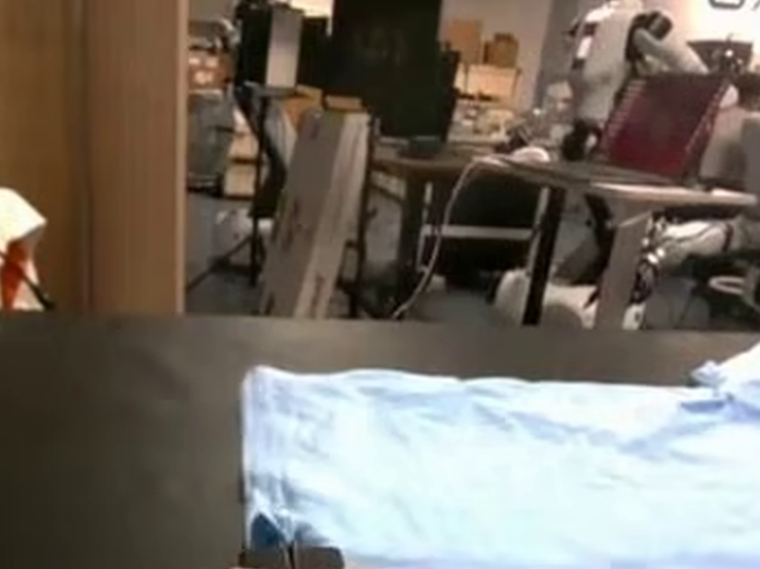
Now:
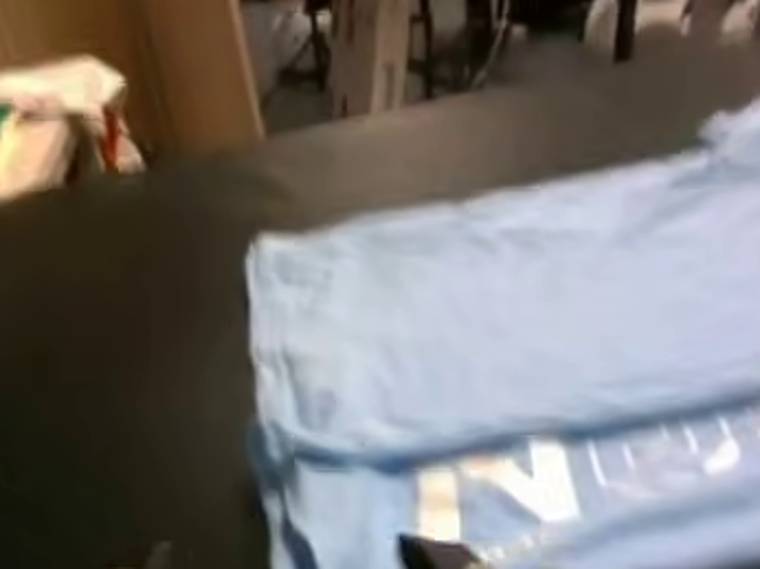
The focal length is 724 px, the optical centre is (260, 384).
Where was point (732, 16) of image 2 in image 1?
[628, 314]
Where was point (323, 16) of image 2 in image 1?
[266, 222]
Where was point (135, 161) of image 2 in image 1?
[34, 307]
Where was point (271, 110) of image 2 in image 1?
[195, 292]
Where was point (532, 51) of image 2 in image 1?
[448, 300]
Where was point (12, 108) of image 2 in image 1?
out of view
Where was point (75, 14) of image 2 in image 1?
[20, 152]
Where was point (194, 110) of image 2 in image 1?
[117, 273]
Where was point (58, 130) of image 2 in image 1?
out of view
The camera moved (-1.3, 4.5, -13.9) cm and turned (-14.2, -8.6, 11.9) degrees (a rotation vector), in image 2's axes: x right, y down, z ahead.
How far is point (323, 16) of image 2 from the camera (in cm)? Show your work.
Match in image 1: (266, 222)
Lens distortion: small
With the camera's turn undone = (266, 222) rotated by (14.2, 8.6, -11.9) degrees = (324, 7)
Parallax in y = 7 − 16 = -9 px, too small to triangulate
Depth by eye ≈ 365.2 cm
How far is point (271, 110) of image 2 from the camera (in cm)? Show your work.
Match in image 1: (195, 292)
Lens distortion: small
With the camera's turn undone = (195, 292) rotated by (14.2, 8.6, -11.9) degrees = (265, 107)
Parallax in x = 265 − 271 = -6 px, too small to triangulate
Depth by eye ≈ 335.8 cm
